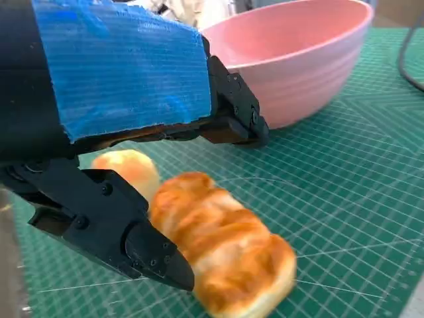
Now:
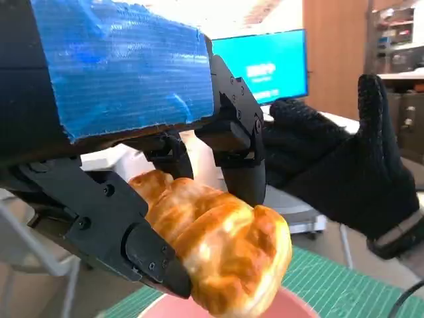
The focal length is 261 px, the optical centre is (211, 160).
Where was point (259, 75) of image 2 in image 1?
out of view
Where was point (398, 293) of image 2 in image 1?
out of view
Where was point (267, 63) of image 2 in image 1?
out of view
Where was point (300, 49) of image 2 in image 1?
out of view
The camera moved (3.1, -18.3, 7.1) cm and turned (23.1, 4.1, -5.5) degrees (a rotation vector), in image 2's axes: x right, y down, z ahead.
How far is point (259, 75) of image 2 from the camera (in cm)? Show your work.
In image 1: out of view, so can't triangulate
Estimated depth ≈ 134.1 cm
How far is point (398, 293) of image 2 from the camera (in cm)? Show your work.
In image 1: out of view, so can't triangulate
Estimated depth ≈ 36.3 cm
